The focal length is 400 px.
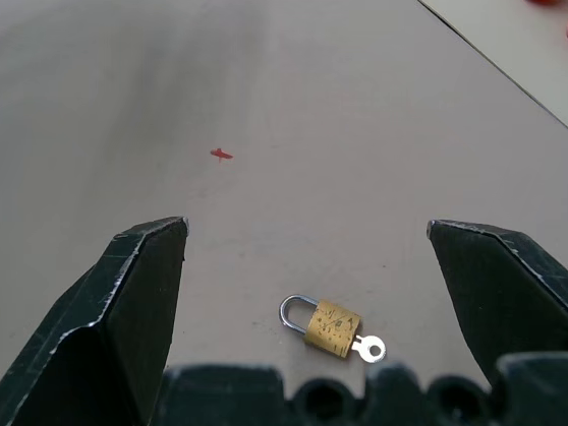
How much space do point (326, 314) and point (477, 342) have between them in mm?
108

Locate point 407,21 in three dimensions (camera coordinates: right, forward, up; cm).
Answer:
(10.1, 32.2, 15.6)

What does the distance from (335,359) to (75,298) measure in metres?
0.139

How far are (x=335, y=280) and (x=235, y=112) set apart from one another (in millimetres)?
132

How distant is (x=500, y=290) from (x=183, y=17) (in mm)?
321

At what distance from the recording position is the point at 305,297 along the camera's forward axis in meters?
0.194

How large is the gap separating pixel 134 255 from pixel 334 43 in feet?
0.911

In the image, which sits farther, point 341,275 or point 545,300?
point 341,275

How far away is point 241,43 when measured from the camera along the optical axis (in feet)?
0.983

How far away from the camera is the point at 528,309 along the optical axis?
6.7 cm

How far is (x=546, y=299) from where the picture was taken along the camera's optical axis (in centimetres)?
6.3

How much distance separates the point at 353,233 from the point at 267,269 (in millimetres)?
50

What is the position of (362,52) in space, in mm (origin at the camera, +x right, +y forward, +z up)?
(60, 299, 121)

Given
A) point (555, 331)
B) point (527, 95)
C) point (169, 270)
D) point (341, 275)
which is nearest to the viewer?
point (555, 331)

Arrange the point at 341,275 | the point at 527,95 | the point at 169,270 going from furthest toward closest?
the point at 527,95 > the point at 341,275 > the point at 169,270

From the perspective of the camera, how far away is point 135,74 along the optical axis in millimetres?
283

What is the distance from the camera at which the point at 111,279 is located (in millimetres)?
64

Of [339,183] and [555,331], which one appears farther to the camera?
[339,183]

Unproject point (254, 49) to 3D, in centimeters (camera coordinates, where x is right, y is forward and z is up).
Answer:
(-2.2, 29.6, 12.3)

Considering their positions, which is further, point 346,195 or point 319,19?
point 319,19

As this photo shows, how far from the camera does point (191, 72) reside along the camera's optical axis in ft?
0.929

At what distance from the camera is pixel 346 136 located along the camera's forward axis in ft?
0.829

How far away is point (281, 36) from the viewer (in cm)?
30.3
